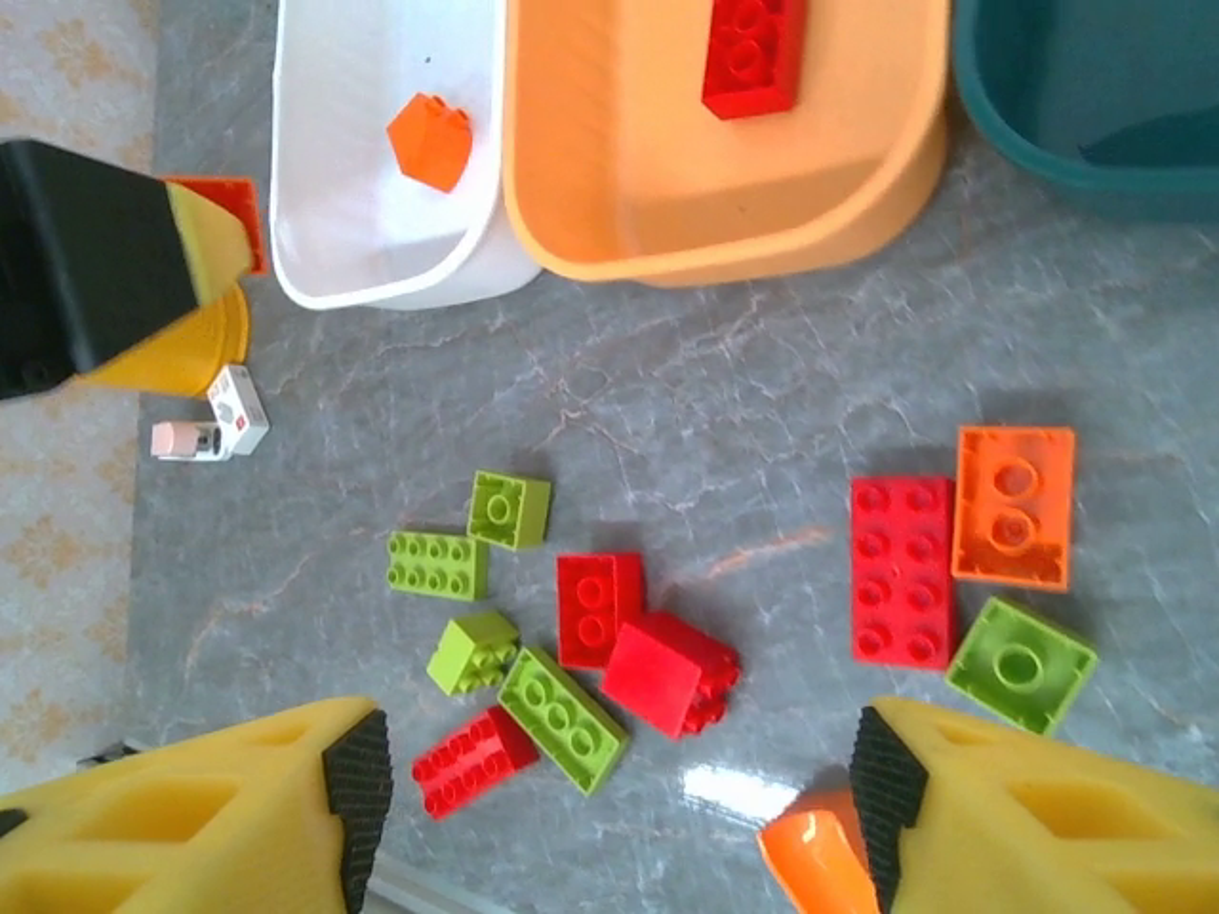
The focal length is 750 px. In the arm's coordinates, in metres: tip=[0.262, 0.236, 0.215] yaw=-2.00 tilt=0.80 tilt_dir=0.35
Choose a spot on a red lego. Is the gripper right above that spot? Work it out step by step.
Red lego: at (903, 619)
Going straight down, the gripper lands at: (945, 597)
Gap right in the image ≈ -0.013 m
Gap up in the image ≈ -0.007 m
Image right, in the arm's axes = (cos(yaw), sin(yaw)) = (cos(-2.00), sin(-2.00)) = (-0.416, -0.909)
Image up, in the arm's axes = (-sin(yaw), cos(yaw)) = (0.909, -0.416)
Move = gap right · image right + gap up · image up = -0.013 · (-0.416, -0.909) + (-0.007) · (0.909, -0.416) = (-0.001, 0.015) m
New position = tip + move = (0.262, 0.236) + (-0.001, 0.015) = (0.261, 0.251) m
Distance to move = √((-0.001)² + 0.015²) = 0.015 m
Lined up (within 0.02 m)? 0.015 < 0.02, so yes
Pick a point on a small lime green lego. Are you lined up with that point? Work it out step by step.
Small lime green lego: at (1018, 665)
Going straight down, the gripper lands at: (945, 597)
Gap right in the image ≈ 0.021 m
Gap up in the image ≈ -0.019 m
Image right, in the arm's axes = (cos(yaw), sin(yaw)) = (cos(-2.00), sin(-2.00)) = (-0.416, -0.909)
Image up, in the arm's axes = (-sin(yaw), cos(yaw)) = (0.909, -0.416)
Move = gap right · image right + gap up · image up = 0.021 · (-0.416, -0.909) + (-0.019) · (0.909, -0.416) = (-0.026, -0.011) m
New position = tip + move = (0.262, 0.236) + (-0.026, -0.011) = (0.236, 0.225) m
Distance to move = √((-0.026)² + (-0.011)²) = 0.028 m
Lined up (within 0.02 m)? 0.028 ≥ 0.02, so no
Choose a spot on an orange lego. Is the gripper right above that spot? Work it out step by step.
Orange lego: at (1014, 471)
Going straight down, the gripper lands at: (945, 597)
Gap right in the image ≈ 0.022 m
Gap up in the image ≈ 0.041 m
Image right, in the arm's axes = (cos(yaw), sin(yaw)) = (cos(-2.00), sin(-2.00)) = (-0.416, -0.909)
Image up, in the arm's axes = (-sin(yaw), cos(yaw)) = (0.909, -0.416)
Move = gap right · image right + gap up · image up = 0.022 · (-0.416, -0.909) + 0.041 · (0.909, -0.416) = (0.028, -0.037) m
New position = tip + move = (0.262, 0.236) + (0.028, -0.037) = (0.290, 0.199) m
Distance to move = √(0.028² + (-0.037)²) = 0.046 m
Lined up (within 0.02 m)? 0.046 ≥ 0.02, so no
